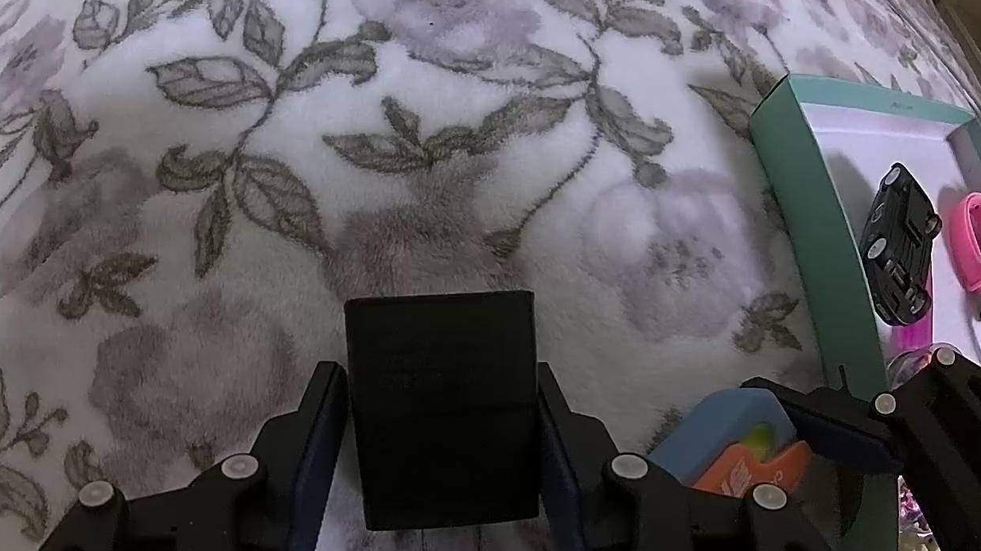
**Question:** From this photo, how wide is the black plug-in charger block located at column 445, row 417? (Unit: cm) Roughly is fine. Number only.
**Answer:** 4

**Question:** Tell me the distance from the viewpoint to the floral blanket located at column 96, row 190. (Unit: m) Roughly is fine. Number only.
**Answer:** 0.14

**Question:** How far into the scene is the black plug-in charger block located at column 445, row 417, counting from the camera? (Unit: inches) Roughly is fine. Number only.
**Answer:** 4

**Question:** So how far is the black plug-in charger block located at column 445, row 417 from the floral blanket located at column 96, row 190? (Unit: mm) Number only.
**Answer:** 141

